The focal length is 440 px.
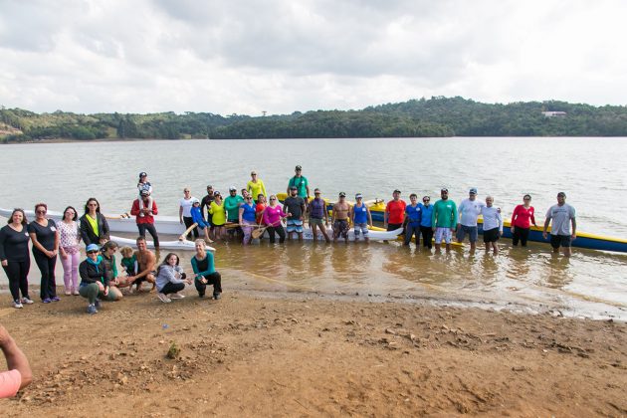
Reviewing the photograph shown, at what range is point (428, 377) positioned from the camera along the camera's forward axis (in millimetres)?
4773

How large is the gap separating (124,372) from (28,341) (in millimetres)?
1870

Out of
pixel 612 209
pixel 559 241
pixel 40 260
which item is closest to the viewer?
pixel 40 260

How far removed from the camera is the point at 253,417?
409 cm

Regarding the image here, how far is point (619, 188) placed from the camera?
2766 cm

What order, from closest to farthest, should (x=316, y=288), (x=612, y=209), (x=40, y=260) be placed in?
(x=40, y=260) < (x=316, y=288) < (x=612, y=209)

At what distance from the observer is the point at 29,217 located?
16.4m

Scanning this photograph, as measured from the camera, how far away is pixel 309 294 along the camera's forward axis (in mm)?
8195

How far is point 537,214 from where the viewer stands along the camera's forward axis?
19.7 meters

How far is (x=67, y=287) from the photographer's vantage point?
789cm

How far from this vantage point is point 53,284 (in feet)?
25.0

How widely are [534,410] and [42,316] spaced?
6821 mm

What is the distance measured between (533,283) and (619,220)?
12.6 meters

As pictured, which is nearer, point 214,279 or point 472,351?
point 472,351

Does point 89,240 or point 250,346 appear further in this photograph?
point 89,240

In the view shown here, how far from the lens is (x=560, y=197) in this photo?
412 inches

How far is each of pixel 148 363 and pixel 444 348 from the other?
3.60 metres

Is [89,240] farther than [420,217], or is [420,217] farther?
[420,217]

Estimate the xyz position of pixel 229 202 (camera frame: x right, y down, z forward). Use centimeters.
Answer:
(-238, -18, 1243)

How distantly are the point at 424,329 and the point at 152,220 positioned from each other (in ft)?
25.8

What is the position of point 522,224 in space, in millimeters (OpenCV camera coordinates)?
(5567, 410, 11688)

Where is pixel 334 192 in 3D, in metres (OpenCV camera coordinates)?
(1.42, -1.09, 29.11)

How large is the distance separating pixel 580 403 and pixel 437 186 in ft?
88.3
